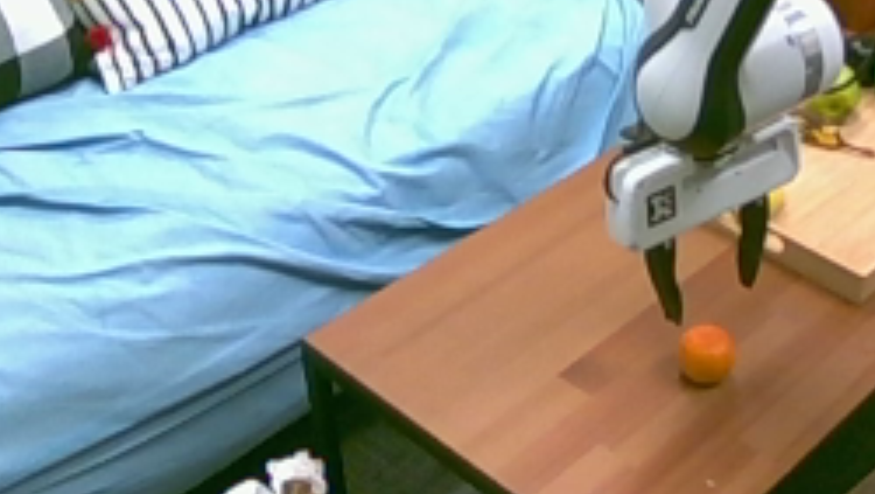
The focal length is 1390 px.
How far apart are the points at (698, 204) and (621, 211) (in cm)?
7.8
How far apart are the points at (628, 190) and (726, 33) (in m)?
0.224
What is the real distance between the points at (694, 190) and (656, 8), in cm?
17.0
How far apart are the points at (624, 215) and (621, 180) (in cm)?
3.0
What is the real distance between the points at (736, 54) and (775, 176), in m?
0.289
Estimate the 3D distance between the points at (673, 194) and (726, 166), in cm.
6.1
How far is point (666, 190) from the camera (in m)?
1.189
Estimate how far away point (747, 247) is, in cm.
128.4
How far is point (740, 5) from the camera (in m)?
0.964
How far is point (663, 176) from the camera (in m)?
1.177
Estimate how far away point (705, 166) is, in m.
1.206
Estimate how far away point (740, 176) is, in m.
1.232
